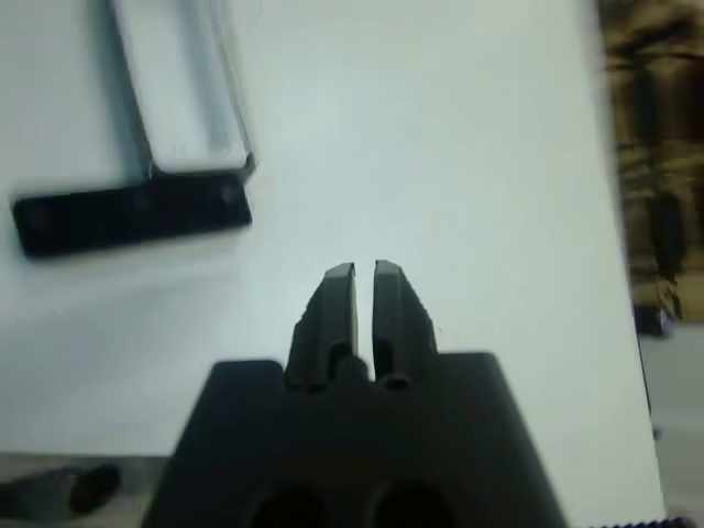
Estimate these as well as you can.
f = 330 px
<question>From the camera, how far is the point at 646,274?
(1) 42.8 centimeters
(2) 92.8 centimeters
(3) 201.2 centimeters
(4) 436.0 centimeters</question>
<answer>(3)</answer>
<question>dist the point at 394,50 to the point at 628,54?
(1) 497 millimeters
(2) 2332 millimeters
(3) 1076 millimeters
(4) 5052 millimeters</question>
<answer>(2)</answer>
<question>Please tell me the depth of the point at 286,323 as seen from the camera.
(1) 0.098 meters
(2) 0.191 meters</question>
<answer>(2)</answer>
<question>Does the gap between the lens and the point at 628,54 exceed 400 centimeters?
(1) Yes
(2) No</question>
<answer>(2)</answer>
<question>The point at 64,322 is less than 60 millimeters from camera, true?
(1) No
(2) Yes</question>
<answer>(1)</answer>
